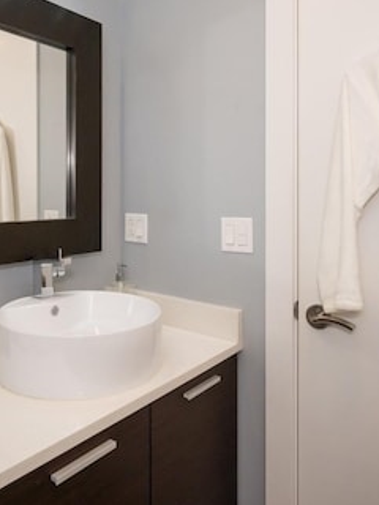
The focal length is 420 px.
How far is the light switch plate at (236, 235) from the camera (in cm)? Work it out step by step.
Endpoints: (237, 217), (237, 253)
Physical size: about 11.5 cm
Size in the image = 253 - 217 = 36 px
Distance = focal length * physical size / size in the image = 420 * 11.5 / 36 = 134.2 cm
